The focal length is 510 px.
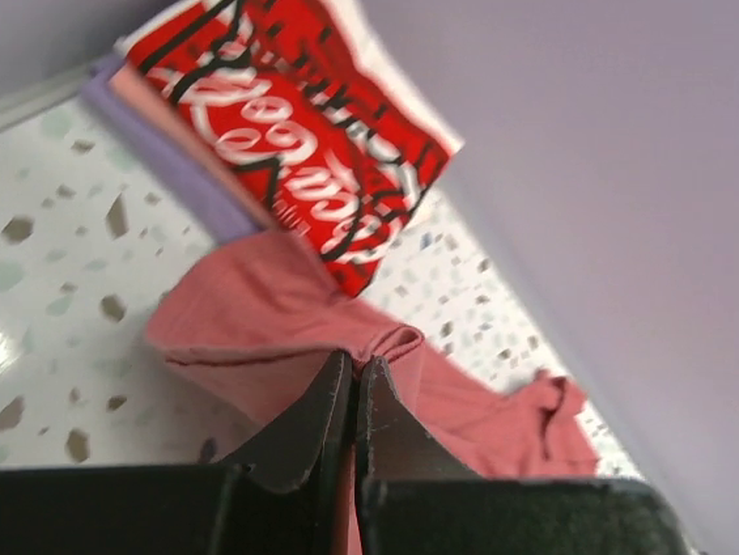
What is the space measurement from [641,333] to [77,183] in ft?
2.121

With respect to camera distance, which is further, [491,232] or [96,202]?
[491,232]

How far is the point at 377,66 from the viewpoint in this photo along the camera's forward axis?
49.4 cm

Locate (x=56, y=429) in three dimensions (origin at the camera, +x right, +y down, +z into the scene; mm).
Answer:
(-195, 95, 321)

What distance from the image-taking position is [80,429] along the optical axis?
12.95 inches

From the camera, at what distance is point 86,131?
377 millimetres

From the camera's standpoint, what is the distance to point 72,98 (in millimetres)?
378

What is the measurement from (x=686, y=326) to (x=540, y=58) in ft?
1.221

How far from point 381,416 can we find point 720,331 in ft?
2.141

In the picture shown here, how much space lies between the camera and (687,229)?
53.5 centimetres

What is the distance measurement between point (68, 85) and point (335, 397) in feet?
1.263

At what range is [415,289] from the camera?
554 mm

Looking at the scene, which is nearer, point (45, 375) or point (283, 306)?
point (45, 375)

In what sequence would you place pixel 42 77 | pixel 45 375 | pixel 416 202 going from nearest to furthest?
pixel 45 375, pixel 42 77, pixel 416 202

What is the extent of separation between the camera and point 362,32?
48.5cm

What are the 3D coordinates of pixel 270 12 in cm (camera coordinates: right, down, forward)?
(-7.9, -21.0, 40.4)

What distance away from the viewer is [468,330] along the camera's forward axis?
0.594m

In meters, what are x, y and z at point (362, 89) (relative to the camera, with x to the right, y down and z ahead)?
(-0.006, -0.174, 0.472)

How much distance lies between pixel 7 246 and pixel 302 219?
192 mm

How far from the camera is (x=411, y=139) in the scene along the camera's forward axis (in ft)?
1.593

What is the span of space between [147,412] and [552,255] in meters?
0.499

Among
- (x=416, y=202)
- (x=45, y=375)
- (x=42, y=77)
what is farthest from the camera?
(x=416, y=202)

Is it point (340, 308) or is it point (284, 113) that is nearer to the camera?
point (284, 113)
